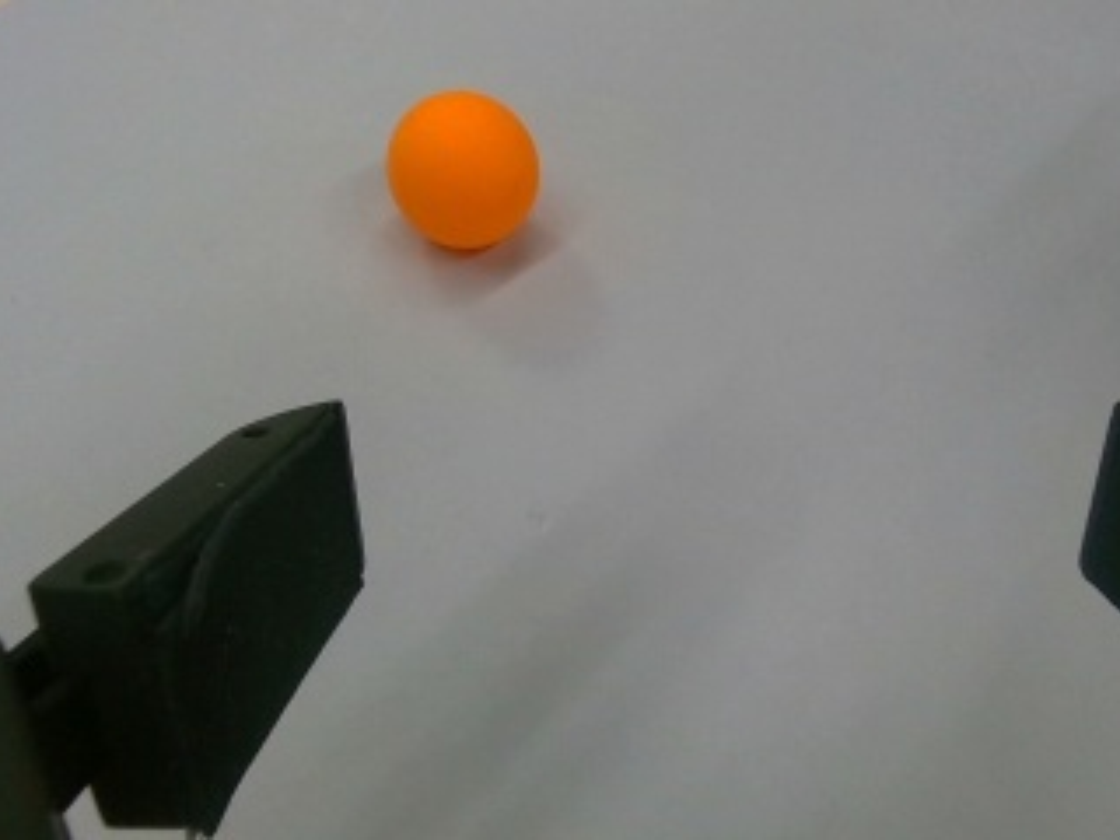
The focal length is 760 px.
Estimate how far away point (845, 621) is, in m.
0.173
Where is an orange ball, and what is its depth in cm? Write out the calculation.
Location: (463, 148)
Opposite edges: (407, 113), (519, 225)
Span in the image = √((519 − 407)² + (225 − 113)²) = 158 px
Actual span ≈ 3.9 cm
Distance from the camera = focal length × actual span / span in the image = 760 × 3.9 / 158 = 18.8 cm
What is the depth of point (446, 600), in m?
0.164
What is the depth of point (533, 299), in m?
0.211
